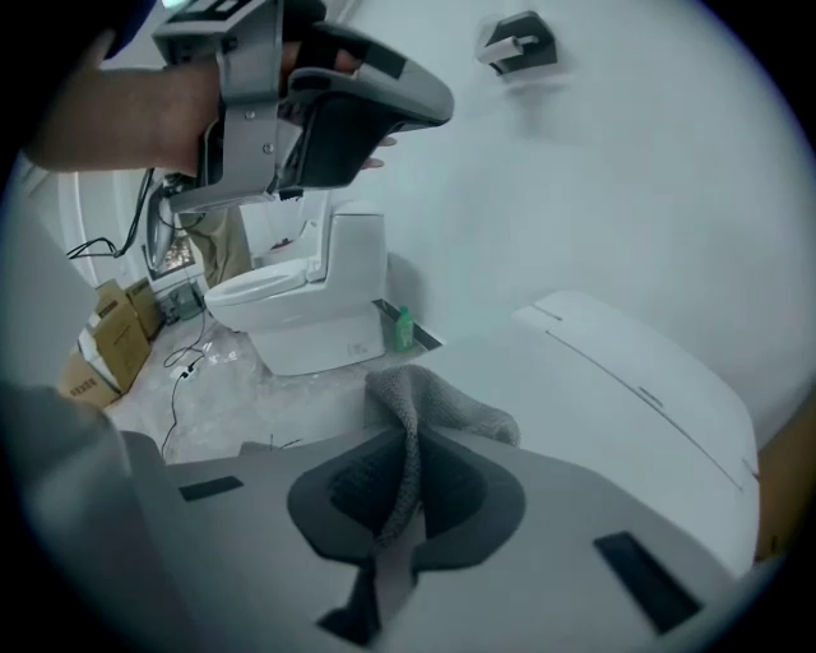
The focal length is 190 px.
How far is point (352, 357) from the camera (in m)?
0.873
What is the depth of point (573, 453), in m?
0.091
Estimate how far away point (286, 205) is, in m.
1.674
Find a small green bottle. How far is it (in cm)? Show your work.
Position in the image: (406, 320)
Edges: (404, 306), (404, 351)
Apparent size = 351 - 306 = 45 px
True size ≈ 22.8 cm
Depth = focal length * true size / apparent size = 190 * 22.8 / 45 = 96.3 cm
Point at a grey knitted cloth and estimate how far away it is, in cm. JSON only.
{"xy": [435, 399], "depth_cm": 11.0}
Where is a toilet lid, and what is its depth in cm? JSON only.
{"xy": [273, 279], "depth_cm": 58.9}
